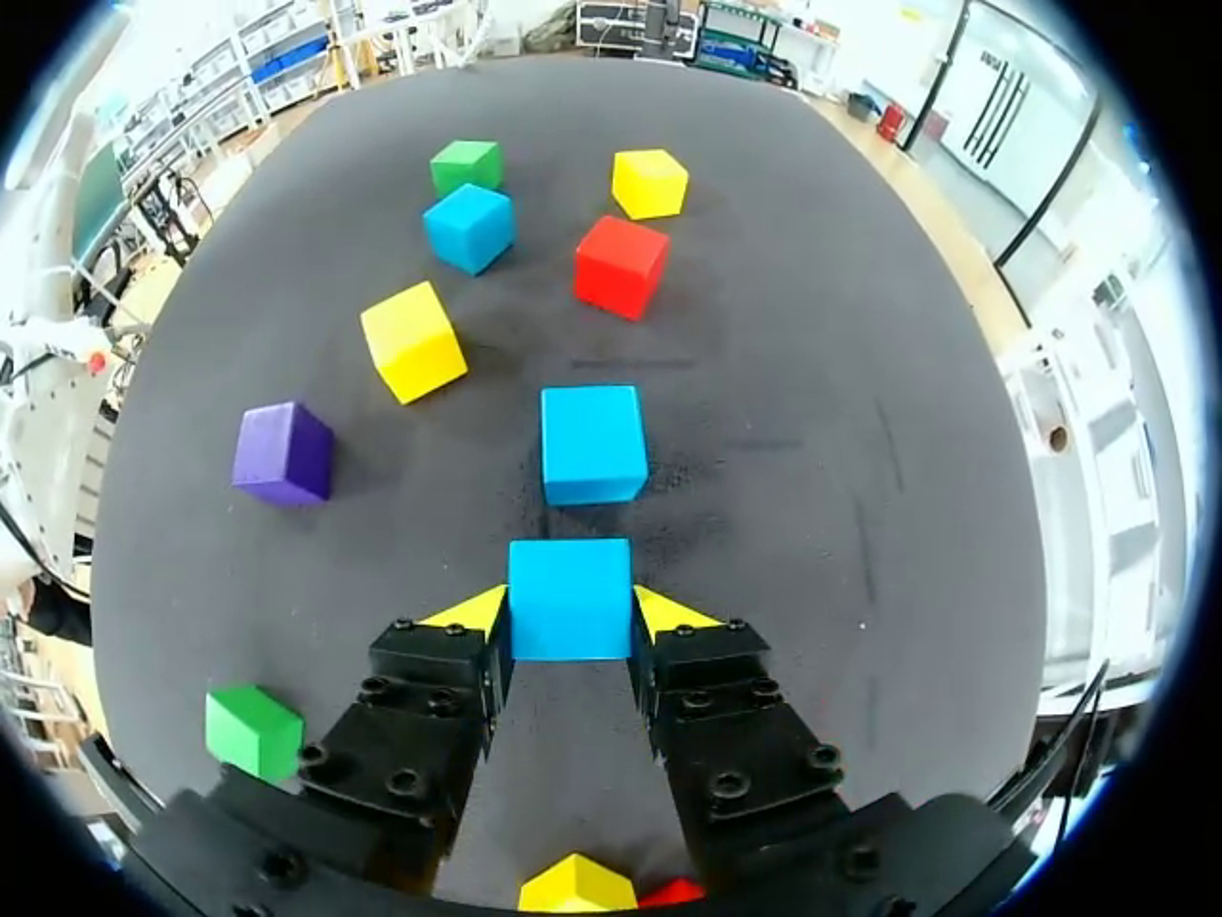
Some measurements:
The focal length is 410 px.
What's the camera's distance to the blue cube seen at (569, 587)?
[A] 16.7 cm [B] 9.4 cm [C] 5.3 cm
B
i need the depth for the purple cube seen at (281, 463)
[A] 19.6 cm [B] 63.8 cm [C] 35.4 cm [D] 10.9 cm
D
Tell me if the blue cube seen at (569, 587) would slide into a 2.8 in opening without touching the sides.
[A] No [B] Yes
B
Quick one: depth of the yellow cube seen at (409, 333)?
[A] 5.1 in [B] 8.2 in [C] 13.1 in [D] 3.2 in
A
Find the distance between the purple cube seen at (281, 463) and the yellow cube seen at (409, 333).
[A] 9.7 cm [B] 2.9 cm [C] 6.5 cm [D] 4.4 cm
C
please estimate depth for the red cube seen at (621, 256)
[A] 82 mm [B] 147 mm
B
